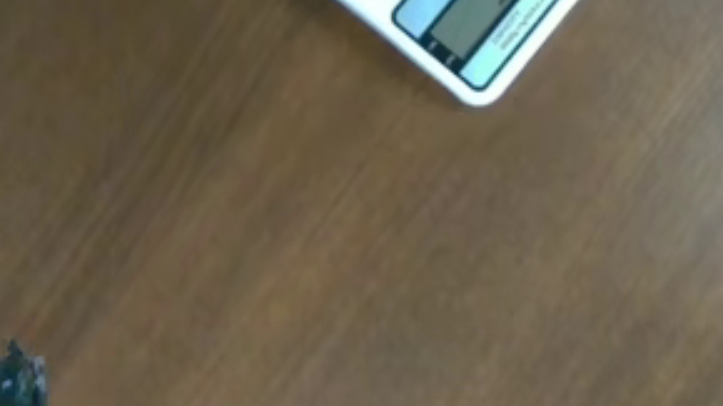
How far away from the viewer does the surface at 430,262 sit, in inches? Close to 15.1 in.
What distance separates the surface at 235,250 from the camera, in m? The camera is 0.392 m from the surface at 235,250.
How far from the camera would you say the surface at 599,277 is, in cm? About 37.6 cm from the camera.
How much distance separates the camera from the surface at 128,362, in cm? 39.5 cm.
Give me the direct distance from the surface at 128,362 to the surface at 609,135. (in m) About 0.250 m.
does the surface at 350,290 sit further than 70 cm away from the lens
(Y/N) N
